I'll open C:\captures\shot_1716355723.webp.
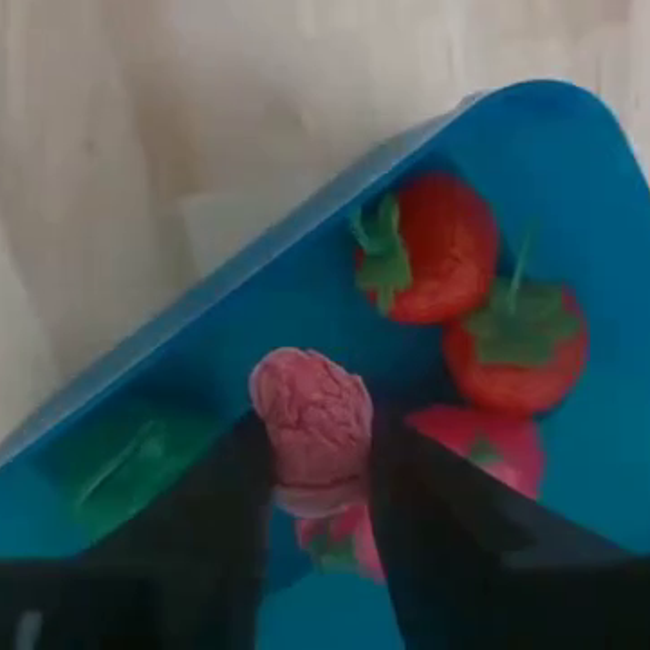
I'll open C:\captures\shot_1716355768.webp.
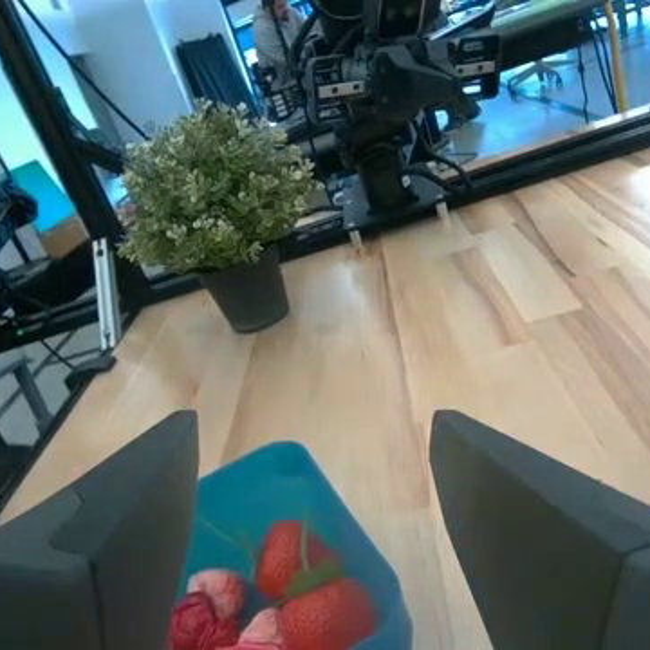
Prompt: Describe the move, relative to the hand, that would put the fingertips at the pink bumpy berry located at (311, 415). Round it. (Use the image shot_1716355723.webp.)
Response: Left by 0.00 m / up by 0.01 m / back by 0.01 m.

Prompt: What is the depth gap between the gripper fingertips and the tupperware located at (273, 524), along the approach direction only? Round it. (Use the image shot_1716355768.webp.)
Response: 0.14 m.

